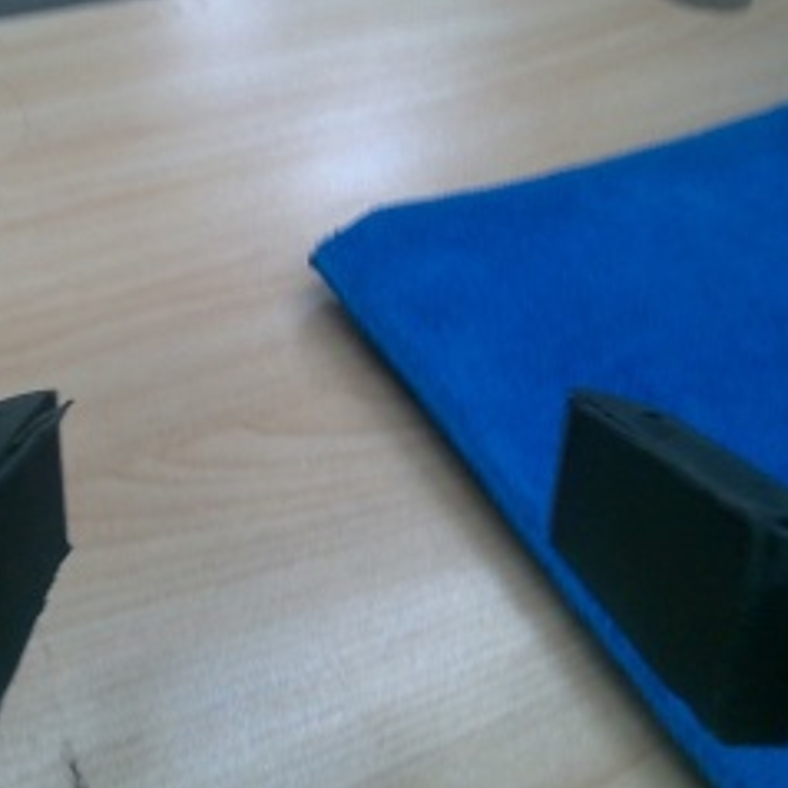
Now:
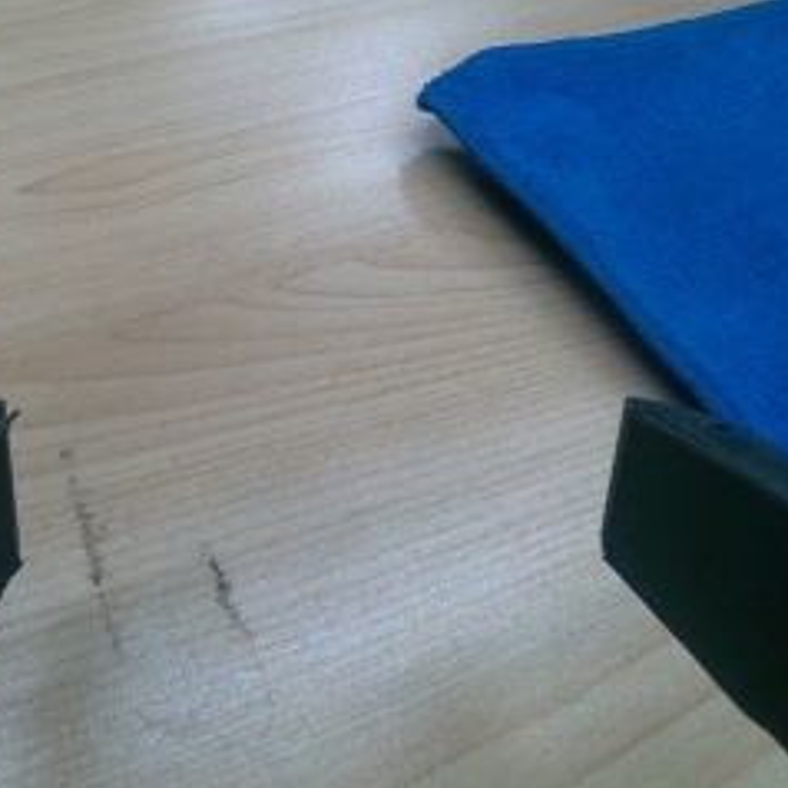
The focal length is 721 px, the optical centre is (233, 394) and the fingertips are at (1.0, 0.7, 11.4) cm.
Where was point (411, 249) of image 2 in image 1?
[296, 413]
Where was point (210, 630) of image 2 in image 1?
out of view
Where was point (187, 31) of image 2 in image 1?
[105, 180]
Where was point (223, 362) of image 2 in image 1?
[103, 542]
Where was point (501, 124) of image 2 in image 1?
[382, 279]
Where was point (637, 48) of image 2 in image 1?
[524, 195]
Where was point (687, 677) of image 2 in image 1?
out of view
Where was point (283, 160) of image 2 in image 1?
[180, 319]
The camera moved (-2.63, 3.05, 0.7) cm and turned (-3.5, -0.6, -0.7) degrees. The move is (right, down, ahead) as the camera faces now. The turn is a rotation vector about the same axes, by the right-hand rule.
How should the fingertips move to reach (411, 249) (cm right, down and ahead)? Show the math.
In image 1: (296, 413)
Lens distortion: small
With the camera's turn undone = (296, 413) rotated by (3.5, 0.6, 0.7) degrees = (304, 370)
Parallax in y = 370 - 249 = 121 px
Pixels from centre = 370 - 394 = -24 px
Depth = (focal length × move down - pixels from centre × move ahead) / parallax = (721 × 3.05 - (-24) × 0.7) / 121 = (2199.05 - (-16.8)) / 121 = 2215.85 / 121 = 18.3 cm
Right of the camera = (x - centre x) × depth / focal length = (411 - 233) × 18.3 / 721 = 4.5 cm
Down from the camera = (y - centre y) × depth / focal length = (249 - 394) × 18.3 / 721 = -3.7 cm
From the fingertips = (right, down, depth) - fingertips = (4.5, -3.7, 18.3) - (1.0, 0.7, 11.4) = (3.5, -4.4, 6.9) cm
Would closing now pinch that exact spot? no
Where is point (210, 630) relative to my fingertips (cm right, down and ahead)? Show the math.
In image 1: out of view, so can't triangulate
Estimated depth ≈ 12.7 cm
Right of the camera = (x - centre x) × depth / focal length = (210 - 233) × 12.7 / 721 = -0.4 cm
Down from the camera = (y - centre y) × depth / focal length = (630 - 394) × 12.7 / 721 = 4.2 cm
From the fingertips = (right, down, depth) - fingertips = (-0.4, 4.2, 12.7) - (1.0, 0.7, 11.4) = (-1.4, 3.5, 1.3) cm
Would closing now pinch that exact spot? no
